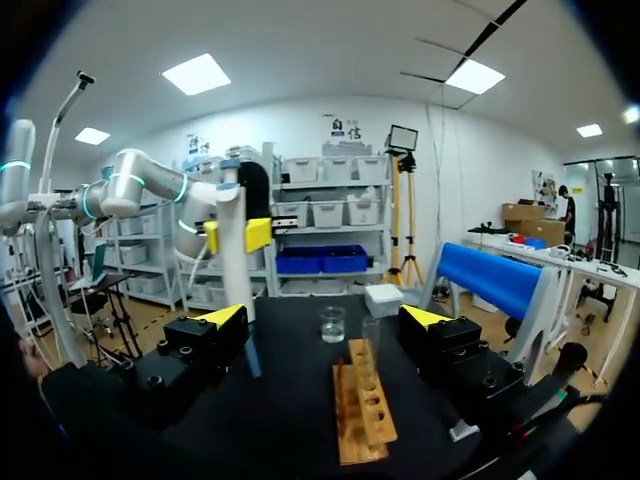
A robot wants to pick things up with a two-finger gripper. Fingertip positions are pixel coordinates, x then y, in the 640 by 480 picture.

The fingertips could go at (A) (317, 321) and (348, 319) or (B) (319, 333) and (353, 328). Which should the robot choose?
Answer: A

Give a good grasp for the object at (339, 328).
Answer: [[318, 322], [348, 320]]

